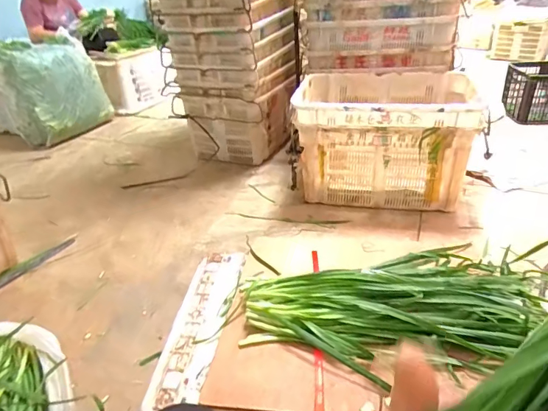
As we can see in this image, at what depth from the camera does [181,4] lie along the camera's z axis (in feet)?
5.78

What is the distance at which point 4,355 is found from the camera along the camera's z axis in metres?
0.67

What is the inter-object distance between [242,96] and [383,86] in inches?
25.47

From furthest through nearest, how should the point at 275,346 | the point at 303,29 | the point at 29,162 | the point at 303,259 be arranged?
the point at 29,162
the point at 303,29
the point at 303,259
the point at 275,346

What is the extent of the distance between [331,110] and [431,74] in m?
0.61

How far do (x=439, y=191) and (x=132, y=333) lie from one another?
1.20m

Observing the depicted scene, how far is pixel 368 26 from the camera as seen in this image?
1.83 m

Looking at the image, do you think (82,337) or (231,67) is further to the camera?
(231,67)

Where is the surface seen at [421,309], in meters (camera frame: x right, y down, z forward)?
(0.224, 0.158, 0.623)

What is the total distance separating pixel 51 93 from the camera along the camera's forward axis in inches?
93.18

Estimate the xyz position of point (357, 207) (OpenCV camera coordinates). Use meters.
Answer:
(0.353, 0.008, 1.735)

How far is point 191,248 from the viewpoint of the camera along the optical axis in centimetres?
151.7

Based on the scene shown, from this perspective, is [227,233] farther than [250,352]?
Yes

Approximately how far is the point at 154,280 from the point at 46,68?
168.5 cm

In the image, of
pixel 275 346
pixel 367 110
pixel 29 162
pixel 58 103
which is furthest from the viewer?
pixel 58 103

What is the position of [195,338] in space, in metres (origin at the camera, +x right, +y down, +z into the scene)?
(-0.132, 0.224, 0.692)

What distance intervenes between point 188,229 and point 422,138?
3.070ft

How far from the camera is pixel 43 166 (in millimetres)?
2204

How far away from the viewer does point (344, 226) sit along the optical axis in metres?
1.64

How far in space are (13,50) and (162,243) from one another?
5.727ft

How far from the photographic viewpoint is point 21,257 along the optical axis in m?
1.56

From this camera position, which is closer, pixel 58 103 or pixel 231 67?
pixel 231 67

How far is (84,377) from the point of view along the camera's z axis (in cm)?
105.9
